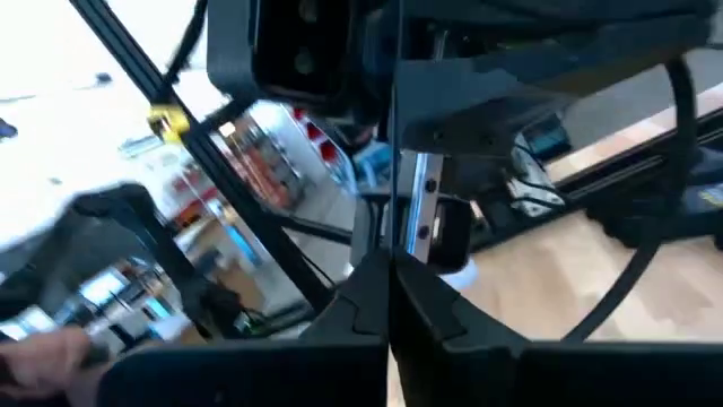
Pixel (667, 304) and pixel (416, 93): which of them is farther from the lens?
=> Pixel (667, 304).
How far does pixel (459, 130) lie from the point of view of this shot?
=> 13.8 cm.
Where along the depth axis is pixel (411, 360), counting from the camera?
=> 8.3 cm.
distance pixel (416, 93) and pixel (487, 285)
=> 43.5 cm.
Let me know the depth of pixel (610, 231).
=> 43.7 cm.
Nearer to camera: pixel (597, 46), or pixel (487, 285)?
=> Pixel (597, 46).
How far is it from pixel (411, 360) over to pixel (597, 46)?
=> 8.5 cm.
